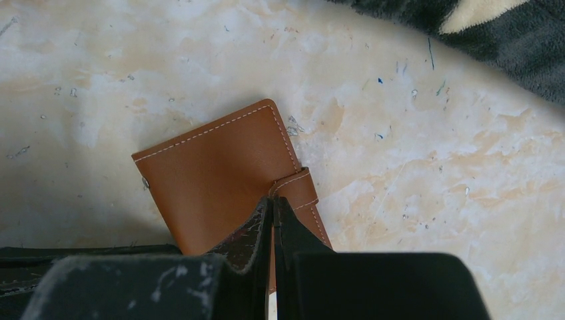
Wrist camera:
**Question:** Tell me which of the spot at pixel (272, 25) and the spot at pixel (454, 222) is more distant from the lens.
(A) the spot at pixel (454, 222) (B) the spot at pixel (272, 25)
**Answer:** (A) the spot at pixel (454, 222)

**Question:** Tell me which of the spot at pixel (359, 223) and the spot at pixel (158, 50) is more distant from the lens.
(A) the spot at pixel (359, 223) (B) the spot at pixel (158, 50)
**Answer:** (A) the spot at pixel (359, 223)

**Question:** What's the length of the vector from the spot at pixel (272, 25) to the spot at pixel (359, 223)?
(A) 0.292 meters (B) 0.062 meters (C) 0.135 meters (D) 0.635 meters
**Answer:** (C) 0.135 meters

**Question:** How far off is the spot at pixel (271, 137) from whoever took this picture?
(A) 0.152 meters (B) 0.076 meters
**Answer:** (A) 0.152 meters

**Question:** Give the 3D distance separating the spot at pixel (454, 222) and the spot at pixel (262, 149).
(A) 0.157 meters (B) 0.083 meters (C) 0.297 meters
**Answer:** (A) 0.157 meters

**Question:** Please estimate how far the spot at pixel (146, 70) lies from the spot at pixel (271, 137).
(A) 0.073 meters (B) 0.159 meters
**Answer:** (A) 0.073 meters

